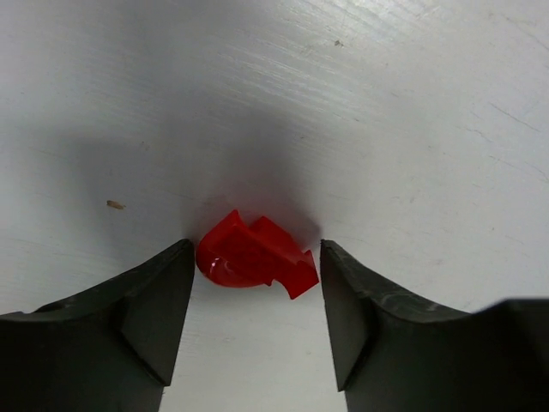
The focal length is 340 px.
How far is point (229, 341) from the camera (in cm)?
19.6
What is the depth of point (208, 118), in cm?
11.7
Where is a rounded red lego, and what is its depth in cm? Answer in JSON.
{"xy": [249, 258], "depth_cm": 13.2}
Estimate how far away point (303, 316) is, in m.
0.19
